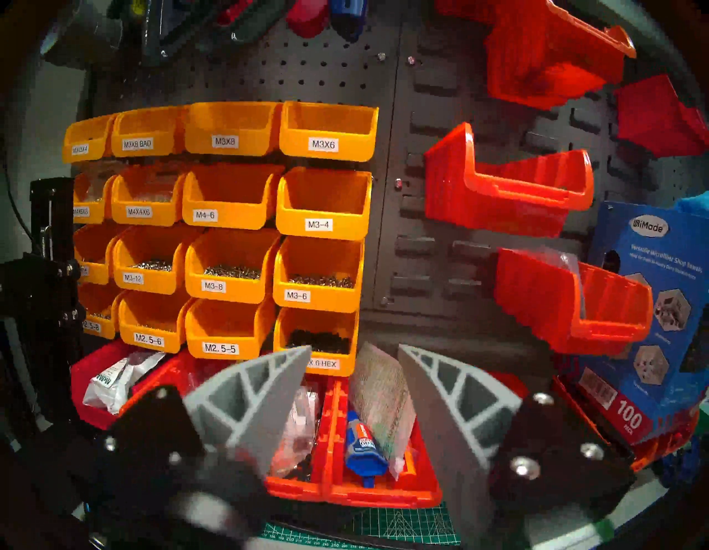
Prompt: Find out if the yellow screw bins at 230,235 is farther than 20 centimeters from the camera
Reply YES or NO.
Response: YES.

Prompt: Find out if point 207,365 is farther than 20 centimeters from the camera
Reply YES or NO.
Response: YES.

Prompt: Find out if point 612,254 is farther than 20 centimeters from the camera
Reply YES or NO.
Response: YES.

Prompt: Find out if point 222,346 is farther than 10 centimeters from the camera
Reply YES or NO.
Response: YES.

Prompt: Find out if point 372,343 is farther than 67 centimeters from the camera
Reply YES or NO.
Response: NO.

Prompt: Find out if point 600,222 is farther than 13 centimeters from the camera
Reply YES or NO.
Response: YES.

